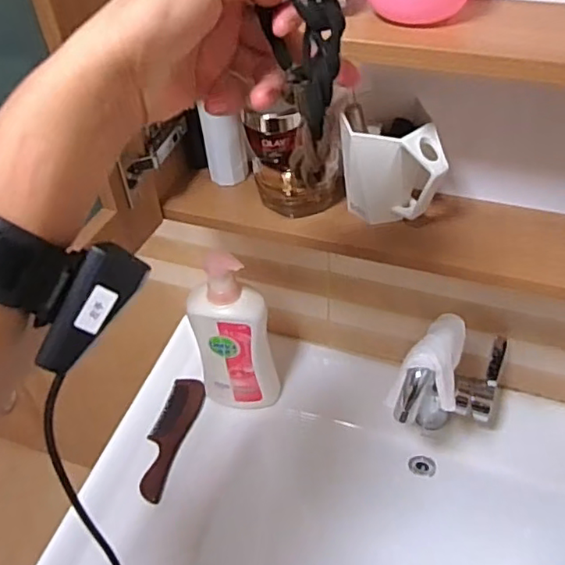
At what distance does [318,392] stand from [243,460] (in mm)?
150

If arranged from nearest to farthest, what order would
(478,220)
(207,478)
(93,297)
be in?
1. (93,297)
2. (478,220)
3. (207,478)

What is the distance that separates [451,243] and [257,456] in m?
0.435

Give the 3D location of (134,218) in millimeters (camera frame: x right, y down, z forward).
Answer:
(-145, -62, 575)

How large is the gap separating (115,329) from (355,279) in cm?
91.2

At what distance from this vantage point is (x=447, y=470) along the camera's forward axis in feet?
2.749

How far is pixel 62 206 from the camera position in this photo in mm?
280

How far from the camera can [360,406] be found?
877 millimetres

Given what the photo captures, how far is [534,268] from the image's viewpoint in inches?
21.09

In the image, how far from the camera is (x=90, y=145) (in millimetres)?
277

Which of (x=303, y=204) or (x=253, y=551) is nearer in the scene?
(x=303, y=204)

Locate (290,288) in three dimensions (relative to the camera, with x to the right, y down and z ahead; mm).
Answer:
(12, 8, 822)

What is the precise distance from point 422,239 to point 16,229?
0.392 m

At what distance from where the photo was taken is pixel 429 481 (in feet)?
2.776

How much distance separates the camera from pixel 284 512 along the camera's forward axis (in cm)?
83.4

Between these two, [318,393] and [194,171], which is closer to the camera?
[194,171]

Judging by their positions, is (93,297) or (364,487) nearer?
(93,297)

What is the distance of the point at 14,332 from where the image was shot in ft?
0.975

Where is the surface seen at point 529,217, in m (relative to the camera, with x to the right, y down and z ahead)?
(0.249, -0.066, 0.589)

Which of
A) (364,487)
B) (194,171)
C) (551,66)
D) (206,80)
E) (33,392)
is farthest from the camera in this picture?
(33,392)

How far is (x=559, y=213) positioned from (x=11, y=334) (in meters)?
0.500

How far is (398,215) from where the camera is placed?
0.575 meters

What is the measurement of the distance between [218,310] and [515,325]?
362 mm
